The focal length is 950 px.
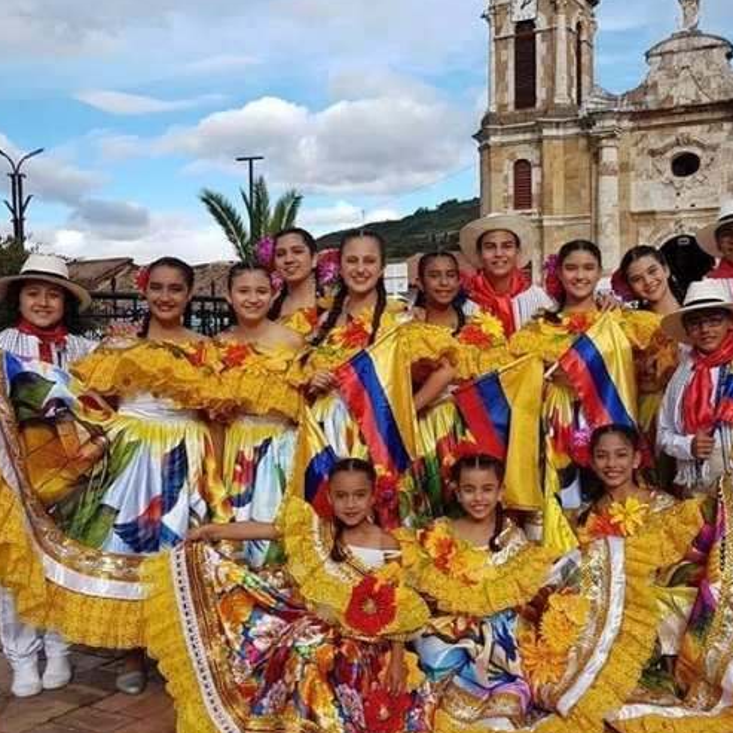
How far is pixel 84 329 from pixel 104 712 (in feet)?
6.57

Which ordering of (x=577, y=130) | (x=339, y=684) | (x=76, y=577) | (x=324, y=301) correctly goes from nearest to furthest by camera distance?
(x=339, y=684)
(x=76, y=577)
(x=324, y=301)
(x=577, y=130)

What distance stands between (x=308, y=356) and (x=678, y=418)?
1626mm

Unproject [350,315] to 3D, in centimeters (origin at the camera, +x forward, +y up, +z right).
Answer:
(430, 23, -7)

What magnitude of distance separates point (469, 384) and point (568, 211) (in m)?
27.6

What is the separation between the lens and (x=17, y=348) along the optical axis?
4006 millimetres

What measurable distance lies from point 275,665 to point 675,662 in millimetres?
1639

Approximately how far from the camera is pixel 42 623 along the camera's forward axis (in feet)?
12.4

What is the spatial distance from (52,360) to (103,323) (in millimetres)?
2753

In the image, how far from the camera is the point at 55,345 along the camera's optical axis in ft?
13.5

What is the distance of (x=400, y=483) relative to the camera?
4048 millimetres

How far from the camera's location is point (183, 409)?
4060mm

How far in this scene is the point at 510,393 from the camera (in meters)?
4.18

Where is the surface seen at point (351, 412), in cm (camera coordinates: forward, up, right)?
(398, -19, -6)

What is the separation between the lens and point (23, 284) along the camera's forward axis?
13.4 feet

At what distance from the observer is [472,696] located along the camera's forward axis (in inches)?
139

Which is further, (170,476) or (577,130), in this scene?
(577,130)

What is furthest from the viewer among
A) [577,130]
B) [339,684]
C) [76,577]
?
[577,130]

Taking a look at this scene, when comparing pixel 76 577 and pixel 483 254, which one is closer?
pixel 76 577

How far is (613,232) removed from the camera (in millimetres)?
30016

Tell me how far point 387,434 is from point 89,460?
1248mm

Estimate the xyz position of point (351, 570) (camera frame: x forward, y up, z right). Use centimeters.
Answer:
(347, -75, -5)

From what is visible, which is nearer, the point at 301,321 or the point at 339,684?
the point at 339,684
